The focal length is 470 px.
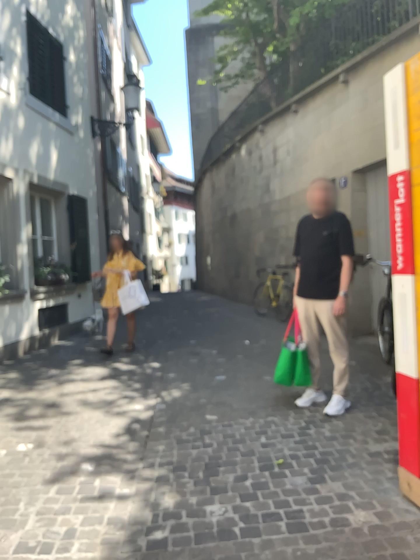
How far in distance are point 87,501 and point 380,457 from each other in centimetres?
174

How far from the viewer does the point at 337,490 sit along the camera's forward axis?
2.55m

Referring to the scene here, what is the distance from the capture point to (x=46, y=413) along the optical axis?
13.4ft

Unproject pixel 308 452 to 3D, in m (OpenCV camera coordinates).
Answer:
(0.62, 1.11, 3.03)

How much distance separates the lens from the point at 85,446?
3363 mm

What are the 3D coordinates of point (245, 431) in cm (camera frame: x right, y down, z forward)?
(25, 112, 347)

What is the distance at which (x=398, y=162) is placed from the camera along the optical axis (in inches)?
89.1

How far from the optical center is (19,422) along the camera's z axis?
3855 mm

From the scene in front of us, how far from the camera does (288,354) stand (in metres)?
4.14

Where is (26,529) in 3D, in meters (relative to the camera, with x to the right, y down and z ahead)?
(-0.90, 1.23, 2.32)

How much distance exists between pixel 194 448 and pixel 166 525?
89cm

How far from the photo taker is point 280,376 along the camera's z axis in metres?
4.08

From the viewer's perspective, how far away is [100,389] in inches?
190

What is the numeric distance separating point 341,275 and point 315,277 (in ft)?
0.68

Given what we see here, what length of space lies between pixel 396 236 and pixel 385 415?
184 centimetres

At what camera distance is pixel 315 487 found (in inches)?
102

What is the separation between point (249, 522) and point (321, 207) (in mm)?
2396
